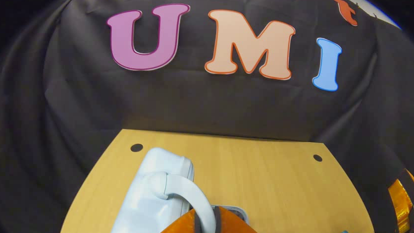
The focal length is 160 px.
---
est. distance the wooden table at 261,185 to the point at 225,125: 318 mm
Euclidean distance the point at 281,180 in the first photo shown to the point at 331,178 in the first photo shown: 267 mm
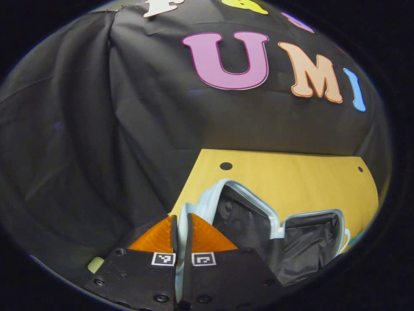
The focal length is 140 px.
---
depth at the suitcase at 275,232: 248 mm
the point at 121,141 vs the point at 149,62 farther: the point at 121,141
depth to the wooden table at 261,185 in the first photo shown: 456 mm
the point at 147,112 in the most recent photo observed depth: 589 mm
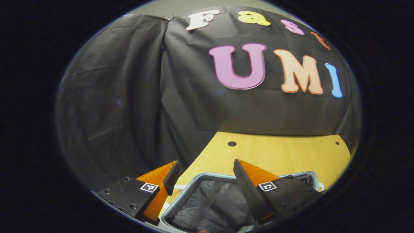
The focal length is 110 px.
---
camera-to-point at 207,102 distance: 640 mm
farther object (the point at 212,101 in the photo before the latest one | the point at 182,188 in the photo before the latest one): the point at 182,188 in the photo before the latest one
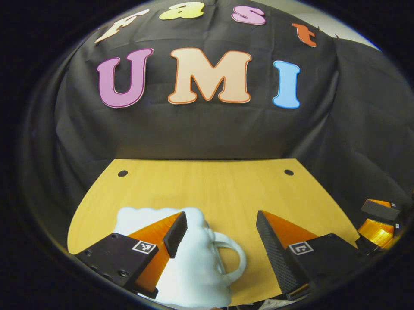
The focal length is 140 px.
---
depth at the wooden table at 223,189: 508 mm
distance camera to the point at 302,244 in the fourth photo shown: 55 mm
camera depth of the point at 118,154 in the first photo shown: 551 mm
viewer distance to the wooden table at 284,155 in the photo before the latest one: 374 mm
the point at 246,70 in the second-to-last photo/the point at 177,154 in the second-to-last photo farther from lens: the point at 177,154 in the second-to-last photo
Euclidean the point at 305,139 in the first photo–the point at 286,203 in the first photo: 467 mm
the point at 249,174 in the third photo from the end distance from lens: 526 mm
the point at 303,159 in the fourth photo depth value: 671 mm
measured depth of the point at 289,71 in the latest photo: 456 mm
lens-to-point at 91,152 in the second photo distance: 431 mm
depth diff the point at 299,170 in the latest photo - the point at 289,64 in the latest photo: 173 mm
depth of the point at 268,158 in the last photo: 728 mm
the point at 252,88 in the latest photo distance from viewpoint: 502 mm
